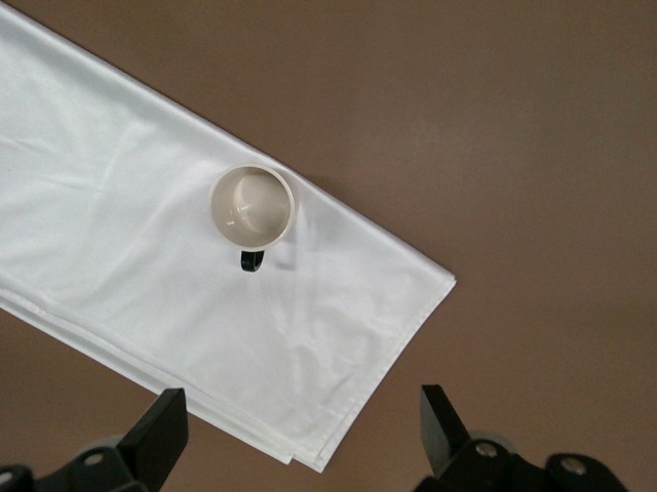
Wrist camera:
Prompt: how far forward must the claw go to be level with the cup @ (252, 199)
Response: 0.35 meters.

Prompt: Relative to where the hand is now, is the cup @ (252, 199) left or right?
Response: Left.

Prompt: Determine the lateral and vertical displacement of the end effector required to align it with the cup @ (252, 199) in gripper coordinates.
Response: Left by 0.09 meters, up by 0.08 meters.

